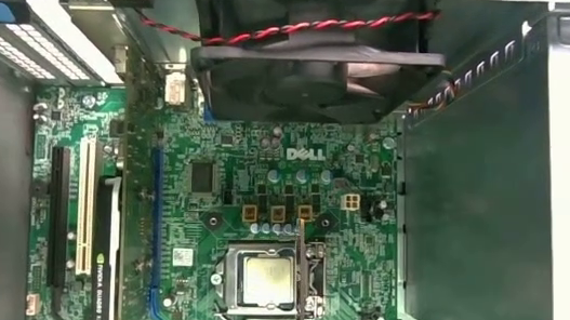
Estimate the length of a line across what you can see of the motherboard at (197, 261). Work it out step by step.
Real size ≈ 24.3 cm
Endpoints: (29, 248), (395, 277)
Apparent size = √((395 - 29)² + (277 - 248)²) = 367 px
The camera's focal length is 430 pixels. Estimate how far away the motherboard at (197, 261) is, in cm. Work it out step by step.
Depth = focal length × real size / apparent size = 430 × 24.3 / 367 = 28.5 cm
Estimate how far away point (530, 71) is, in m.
0.166
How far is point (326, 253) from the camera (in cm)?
28.9
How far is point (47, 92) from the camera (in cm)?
28.3
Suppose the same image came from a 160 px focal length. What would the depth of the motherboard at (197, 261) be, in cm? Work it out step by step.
Depth = focal length × real size / apparent size = 160 × 24.3 / 367 = 10.6 cm
